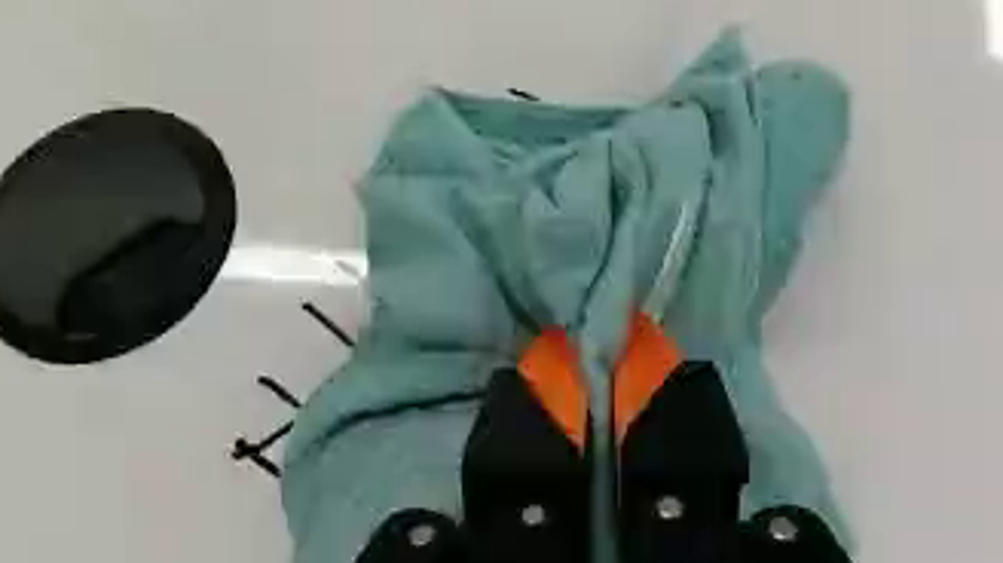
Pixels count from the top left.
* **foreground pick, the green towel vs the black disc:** The green towel.
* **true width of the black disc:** 9 cm.
